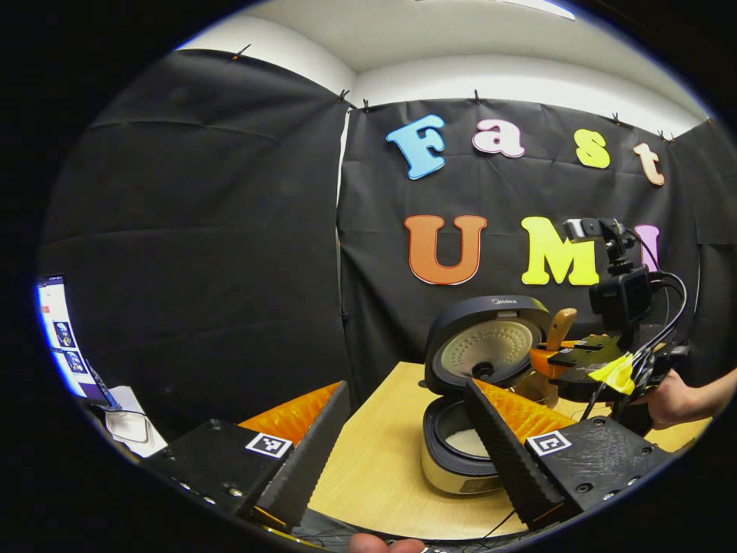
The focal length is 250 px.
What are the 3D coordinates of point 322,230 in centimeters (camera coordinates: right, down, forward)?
(-18.7, -20.2, 94.3)

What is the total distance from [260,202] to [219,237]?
0.636 ft

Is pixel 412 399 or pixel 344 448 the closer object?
pixel 344 448

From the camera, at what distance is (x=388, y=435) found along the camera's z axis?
45.5 centimetres

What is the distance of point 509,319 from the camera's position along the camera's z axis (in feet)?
0.98

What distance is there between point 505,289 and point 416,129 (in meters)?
0.85

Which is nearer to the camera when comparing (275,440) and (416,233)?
(275,440)

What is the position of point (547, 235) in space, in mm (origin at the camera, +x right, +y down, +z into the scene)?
(658, -181, 722)

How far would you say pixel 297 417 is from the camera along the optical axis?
0.10 m

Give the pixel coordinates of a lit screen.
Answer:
[57, 338]

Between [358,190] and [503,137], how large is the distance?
2.188ft

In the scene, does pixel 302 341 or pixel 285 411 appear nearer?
pixel 285 411

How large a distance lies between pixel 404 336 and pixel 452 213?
0.58 m

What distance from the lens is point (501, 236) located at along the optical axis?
0.79m

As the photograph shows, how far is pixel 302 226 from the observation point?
0.87 meters

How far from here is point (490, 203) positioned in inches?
31.55

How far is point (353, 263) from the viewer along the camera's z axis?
995 mm

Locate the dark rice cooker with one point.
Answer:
(453, 473)

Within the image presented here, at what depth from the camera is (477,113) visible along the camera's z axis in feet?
2.51

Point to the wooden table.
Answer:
[384,468]
